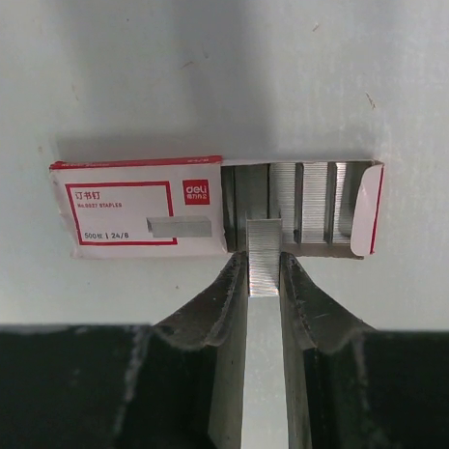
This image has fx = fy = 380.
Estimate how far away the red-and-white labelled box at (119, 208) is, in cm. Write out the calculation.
Actual size ≈ 6.5 cm
Opposite edges: (59, 211), (221, 205)
Size in the image = √((221 − 59)² + (211 − 205)²) = 162 px
Distance = focal length × actual size / size in the image = 380 × 6.5 / 162 = 15.2 cm
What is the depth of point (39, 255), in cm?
16.7
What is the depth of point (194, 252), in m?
0.150
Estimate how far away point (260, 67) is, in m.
0.136
